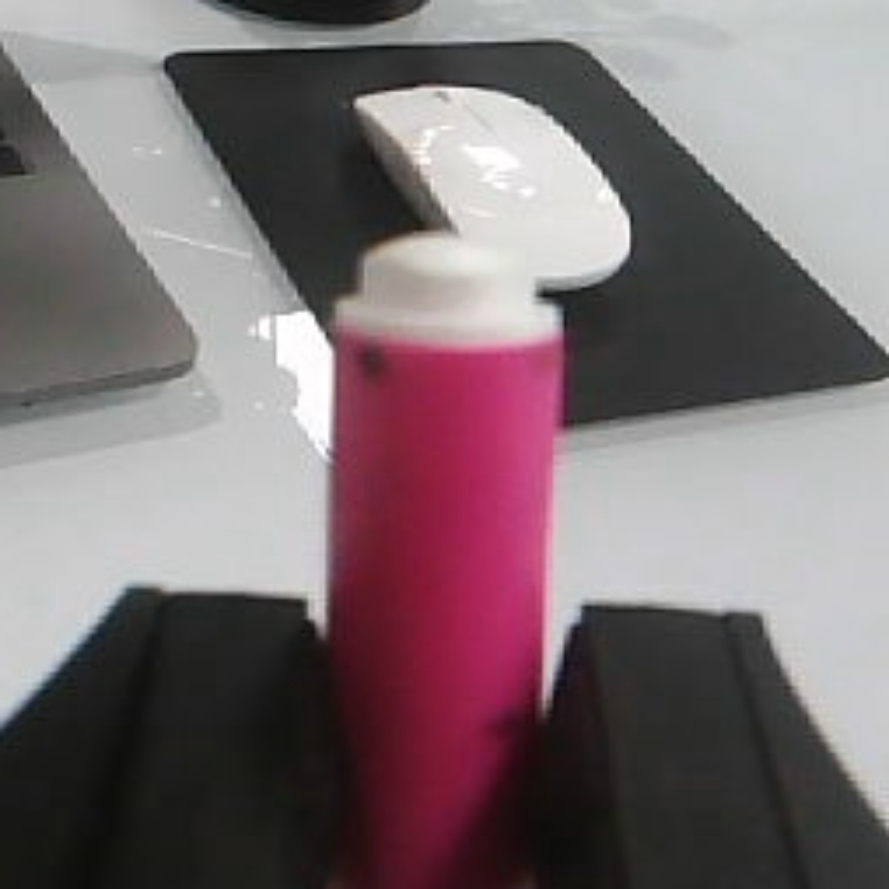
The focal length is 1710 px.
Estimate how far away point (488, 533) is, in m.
0.104
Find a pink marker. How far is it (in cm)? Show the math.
Pixel: (446, 344)
Opposite edges: (343, 743), (531, 750)
Size in pixels = √((531 − 343)² + (750 − 743)²) = 188 px
Actual size ≈ 1.2 cm
Depth = focal length × actual size / size in pixels = 1710 × 1.2 / 188 = 10.9 cm
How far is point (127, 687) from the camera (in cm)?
10.1
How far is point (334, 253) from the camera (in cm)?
49.2
